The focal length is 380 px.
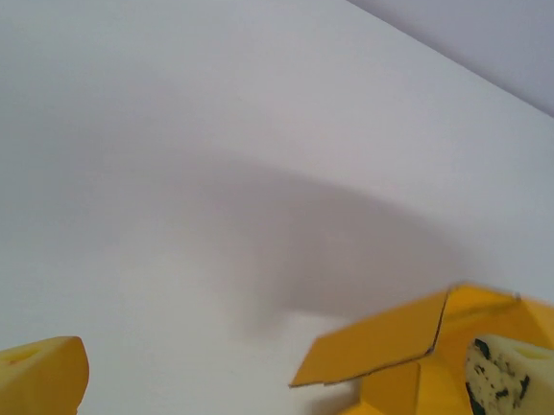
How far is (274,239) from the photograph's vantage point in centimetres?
26.5

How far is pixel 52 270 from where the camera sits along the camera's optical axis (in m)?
0.19

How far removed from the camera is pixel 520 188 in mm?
494

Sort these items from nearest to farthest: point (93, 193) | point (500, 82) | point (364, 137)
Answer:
point (93, 193)
point (364, 137)
point (500, 82)

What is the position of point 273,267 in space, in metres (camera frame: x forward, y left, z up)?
(0.257, 0.003, -0.041)

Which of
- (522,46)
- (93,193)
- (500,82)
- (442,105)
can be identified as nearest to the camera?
(93,193)

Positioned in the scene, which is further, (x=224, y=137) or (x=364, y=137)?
(x=364, y=137)

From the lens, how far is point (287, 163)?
293 mm

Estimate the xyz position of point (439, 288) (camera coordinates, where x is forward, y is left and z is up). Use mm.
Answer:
(343, -148, -74)

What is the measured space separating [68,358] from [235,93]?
23.6cm

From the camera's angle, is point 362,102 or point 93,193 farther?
point 362,102

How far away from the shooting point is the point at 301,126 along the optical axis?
31.4cm

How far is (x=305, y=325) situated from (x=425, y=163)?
0.761ft

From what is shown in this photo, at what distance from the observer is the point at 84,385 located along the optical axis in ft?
0.31

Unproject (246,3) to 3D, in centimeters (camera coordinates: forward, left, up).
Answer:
(32.7, 2.7, 17.7)

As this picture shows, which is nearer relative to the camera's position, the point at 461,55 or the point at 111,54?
the point at 111,54

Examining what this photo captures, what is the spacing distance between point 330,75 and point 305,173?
11.7 centimetres

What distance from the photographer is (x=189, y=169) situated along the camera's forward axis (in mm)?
246

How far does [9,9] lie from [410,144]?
34.5 centimetres

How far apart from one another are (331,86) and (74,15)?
0.21m

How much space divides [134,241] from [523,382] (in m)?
0.19

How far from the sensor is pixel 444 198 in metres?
0.39

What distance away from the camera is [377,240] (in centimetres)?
32.0
